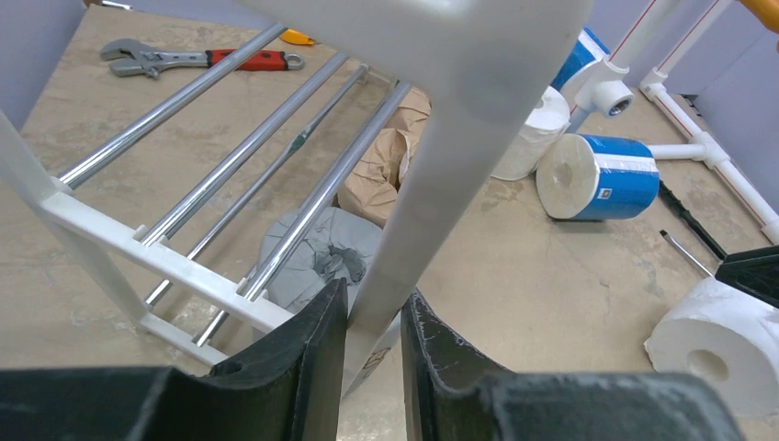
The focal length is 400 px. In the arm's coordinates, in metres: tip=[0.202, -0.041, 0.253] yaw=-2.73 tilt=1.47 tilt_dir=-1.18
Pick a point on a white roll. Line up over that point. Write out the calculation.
White roll: pixel (545, 126)
Going straight down, the gripper lands at: (317, 413)
Error right in the picture ≈ 0.233 m
Error up in the picture ≈ 0.317 m
Picture right, in the arm's axes = (cos(yaw), sin(yaw)) = (cos(-2.73), sin(-2.73)) = (-0.916, -0.400)
Picture up, in the arm's axes = (-sin(yaw), cos(yaw)) = (0.400, -0.916)
Move = error right * picture right + error up * picture up = 0.233 * (-0.916, -0.400) + 0.317 * (0.400, -0.916) = (-0.087, -0.384) m
New position = tip + move = (0.202, -0.041) + (-0.087, -0.384) = (0.115, -0.425) m
Distance to move = sqrt((-0.087)^2 + (-0.384)^2) = 0.394 m
Lined up to begin with (within 0.02 m)? 0.394 >= 0.02, so no
